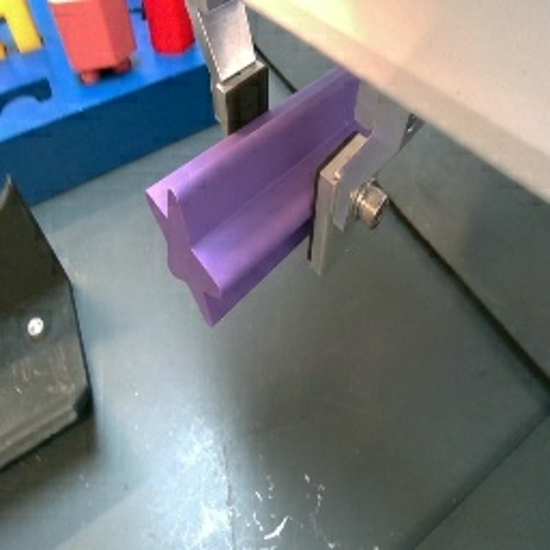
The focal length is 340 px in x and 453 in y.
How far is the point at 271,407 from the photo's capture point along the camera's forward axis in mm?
205

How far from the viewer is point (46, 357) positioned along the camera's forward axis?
21.3 centimetres

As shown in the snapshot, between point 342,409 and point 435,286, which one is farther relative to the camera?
point 435,286

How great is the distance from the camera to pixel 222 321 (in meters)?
0.233

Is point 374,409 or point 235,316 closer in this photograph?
point 374,409

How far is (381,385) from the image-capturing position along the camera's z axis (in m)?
0.211

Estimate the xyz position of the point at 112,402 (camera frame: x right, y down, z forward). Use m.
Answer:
(-0.097, 0.059, 0.206)

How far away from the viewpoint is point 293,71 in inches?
14.40

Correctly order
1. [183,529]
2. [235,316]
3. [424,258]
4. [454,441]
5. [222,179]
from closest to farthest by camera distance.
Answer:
[222,179] → [183,529] → [454,441] → [235,316] → [424,258]

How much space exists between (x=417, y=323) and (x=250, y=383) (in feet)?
0.392

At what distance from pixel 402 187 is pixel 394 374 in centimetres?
12.0

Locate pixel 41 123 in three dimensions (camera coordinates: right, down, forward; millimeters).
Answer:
(-178, -89, 260)

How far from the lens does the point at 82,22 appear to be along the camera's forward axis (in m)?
0.259

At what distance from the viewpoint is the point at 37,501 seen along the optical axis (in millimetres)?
180

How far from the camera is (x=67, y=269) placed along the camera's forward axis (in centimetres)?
25.5

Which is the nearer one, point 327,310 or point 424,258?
point 327,310

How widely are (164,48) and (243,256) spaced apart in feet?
0.875

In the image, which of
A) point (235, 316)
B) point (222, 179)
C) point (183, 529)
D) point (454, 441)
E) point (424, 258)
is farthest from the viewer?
point (424, 258)

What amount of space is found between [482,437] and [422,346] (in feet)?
0.166

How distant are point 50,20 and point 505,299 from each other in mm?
457

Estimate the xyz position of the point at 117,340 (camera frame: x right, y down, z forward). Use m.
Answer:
(-0.103, 0.033, 0.227)

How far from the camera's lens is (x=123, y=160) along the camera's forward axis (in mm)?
311

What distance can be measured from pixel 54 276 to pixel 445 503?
268mm
